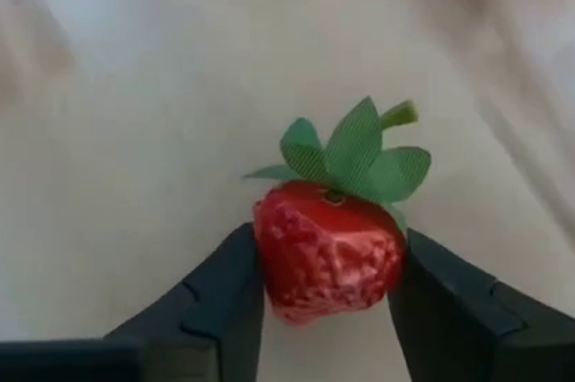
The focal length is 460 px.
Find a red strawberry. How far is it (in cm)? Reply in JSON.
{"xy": [330, 237], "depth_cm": 8.6}
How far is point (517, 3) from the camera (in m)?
0.124
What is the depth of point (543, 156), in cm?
11.9
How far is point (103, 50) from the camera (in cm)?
12.4
